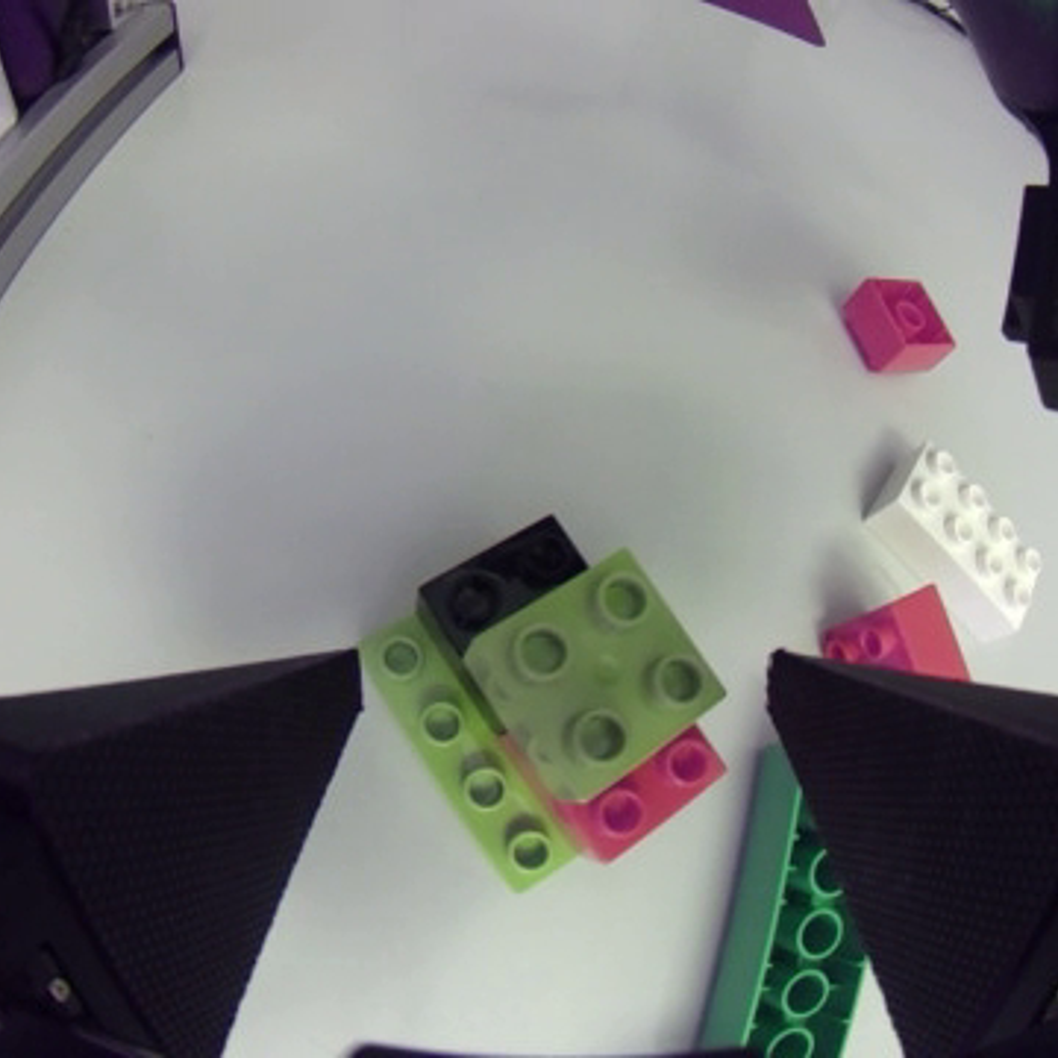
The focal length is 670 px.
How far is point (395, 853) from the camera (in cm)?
13.2
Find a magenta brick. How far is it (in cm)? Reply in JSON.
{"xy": [897, 327], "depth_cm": 21.3}
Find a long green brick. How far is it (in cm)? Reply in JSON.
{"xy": [427, 692], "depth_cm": 13.2}
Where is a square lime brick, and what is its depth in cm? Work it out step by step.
Location: (589, 671)
Endpoints: (509, 736), (675, 620)
Size in the image = sqrt((675 - 509)**2 + (736 - 620)**2) = 203 px
True size ~ 3.5 cm
Distance = focal length * true size / size in the image = 670 * 3.5 / 203 = 11.6 cm
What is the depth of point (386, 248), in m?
0.199
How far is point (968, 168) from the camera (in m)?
0.347
